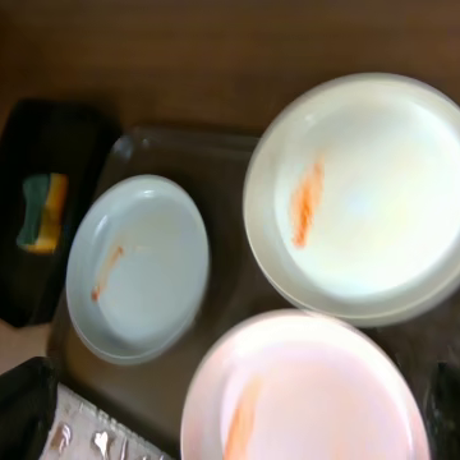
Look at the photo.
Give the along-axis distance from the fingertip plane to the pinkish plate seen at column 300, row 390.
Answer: approx. 177 mm
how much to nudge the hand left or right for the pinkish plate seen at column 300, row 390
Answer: right: 48 mm
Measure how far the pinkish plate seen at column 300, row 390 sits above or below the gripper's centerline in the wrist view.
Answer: down: 185 mm
